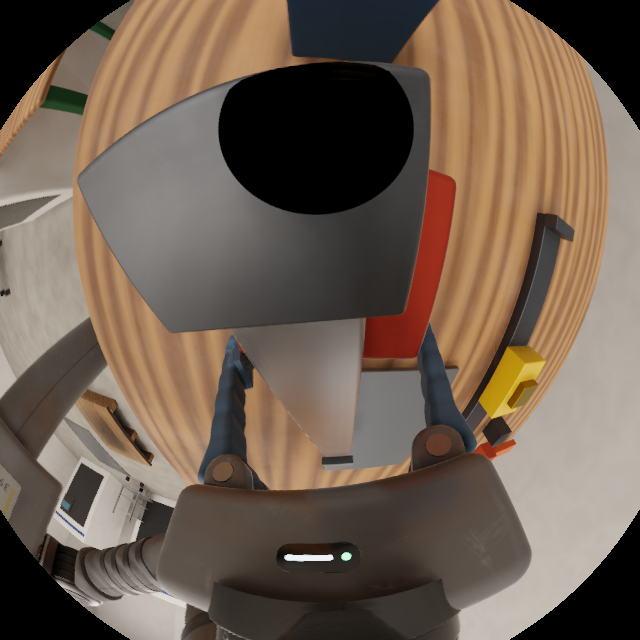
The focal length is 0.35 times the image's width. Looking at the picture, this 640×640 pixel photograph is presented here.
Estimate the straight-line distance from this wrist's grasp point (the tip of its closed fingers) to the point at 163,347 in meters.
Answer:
0.174

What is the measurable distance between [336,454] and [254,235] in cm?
24.2

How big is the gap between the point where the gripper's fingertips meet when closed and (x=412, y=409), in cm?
16.5

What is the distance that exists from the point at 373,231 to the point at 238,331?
3.7cm

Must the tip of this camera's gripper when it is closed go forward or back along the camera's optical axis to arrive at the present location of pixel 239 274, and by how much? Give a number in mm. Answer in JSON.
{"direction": "back", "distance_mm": 154}

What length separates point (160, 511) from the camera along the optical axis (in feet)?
8.185

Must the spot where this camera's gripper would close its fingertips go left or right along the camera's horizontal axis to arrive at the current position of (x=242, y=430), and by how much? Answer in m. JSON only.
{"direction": "left", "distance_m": 0.045}

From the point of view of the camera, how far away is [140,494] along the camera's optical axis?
93.02 inches

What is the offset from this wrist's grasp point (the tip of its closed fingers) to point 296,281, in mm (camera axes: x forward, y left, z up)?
(-153, 6, 14)

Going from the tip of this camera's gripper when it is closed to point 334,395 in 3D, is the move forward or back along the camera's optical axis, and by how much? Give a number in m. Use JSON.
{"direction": "back", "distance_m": 0.103}

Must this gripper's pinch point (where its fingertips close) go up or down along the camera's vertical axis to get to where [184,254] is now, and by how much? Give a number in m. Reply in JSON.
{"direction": "up", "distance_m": 0.017}

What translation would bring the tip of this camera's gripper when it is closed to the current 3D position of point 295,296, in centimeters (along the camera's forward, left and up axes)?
(-15.1, 0.6, 1.3)

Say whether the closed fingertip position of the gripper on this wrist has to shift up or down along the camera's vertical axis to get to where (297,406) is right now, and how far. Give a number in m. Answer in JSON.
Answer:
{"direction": "down", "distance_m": 0.023}

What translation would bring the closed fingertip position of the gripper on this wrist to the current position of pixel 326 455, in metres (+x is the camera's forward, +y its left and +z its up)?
(0.036, -0.004, -0.137)

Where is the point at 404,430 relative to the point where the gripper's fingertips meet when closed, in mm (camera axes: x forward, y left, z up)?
(90, -113, -141)

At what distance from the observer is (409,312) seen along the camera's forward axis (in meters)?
0.082

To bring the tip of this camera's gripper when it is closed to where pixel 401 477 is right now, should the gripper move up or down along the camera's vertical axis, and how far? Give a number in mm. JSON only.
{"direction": "down", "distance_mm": 31}

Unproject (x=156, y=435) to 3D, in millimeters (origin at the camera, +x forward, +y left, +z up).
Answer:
(279, 283, -200)

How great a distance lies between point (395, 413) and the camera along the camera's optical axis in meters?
0.246

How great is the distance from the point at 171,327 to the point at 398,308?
3.3 cm
